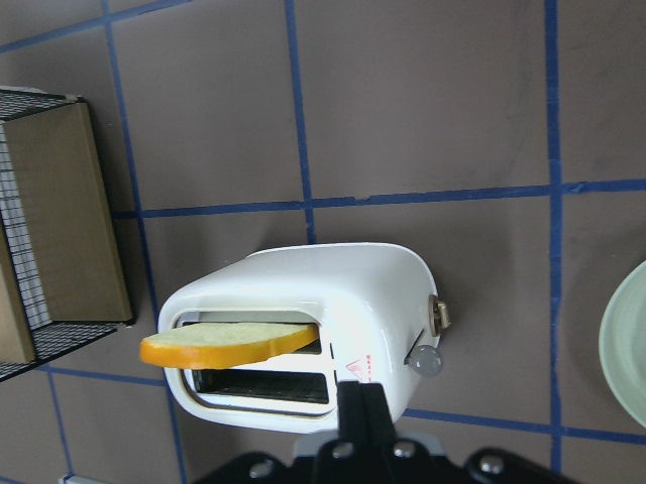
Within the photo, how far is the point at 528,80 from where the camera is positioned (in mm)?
410

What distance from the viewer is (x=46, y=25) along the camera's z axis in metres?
0.60

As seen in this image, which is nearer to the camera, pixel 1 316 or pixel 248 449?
pixel 1 316

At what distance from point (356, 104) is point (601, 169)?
0.760 ft

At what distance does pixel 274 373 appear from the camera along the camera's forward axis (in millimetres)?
416

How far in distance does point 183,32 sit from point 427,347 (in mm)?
435

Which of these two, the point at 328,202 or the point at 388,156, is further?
the point at 328,202

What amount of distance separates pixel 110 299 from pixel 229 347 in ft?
1.32

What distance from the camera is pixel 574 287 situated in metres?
0.43

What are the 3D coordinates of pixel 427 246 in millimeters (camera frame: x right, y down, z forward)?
(100, 8, 475)

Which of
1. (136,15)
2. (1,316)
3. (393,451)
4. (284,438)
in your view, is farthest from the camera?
(284,438)

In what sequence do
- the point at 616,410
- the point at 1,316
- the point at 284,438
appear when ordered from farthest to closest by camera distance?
the point at 284,438 → the point at 1,316 → the point at 616,410

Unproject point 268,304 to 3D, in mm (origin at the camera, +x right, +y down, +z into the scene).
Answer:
(-47, 51, 365)

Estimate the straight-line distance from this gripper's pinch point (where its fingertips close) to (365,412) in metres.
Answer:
0.03

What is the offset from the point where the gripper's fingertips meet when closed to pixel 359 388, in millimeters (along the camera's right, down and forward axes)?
(-1, -12, -10)

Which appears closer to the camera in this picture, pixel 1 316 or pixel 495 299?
pixel 495 299

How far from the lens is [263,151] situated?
20.55 inches

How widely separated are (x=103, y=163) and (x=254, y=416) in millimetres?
406

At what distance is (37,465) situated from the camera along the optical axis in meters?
0.81

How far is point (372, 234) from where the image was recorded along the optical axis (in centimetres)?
49.4

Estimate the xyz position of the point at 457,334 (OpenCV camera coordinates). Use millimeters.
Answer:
(133, 98, 481)

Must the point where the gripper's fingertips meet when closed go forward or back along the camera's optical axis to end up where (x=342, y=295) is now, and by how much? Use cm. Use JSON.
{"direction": "forward", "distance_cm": 18.6}

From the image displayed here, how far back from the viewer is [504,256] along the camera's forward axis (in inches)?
17.65

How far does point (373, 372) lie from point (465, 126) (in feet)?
0.80

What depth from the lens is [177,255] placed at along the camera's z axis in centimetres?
59.7

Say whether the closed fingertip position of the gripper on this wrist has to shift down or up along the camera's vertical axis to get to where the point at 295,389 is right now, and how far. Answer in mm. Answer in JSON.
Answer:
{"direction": "down", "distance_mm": 70}

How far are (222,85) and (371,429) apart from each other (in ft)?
1.56
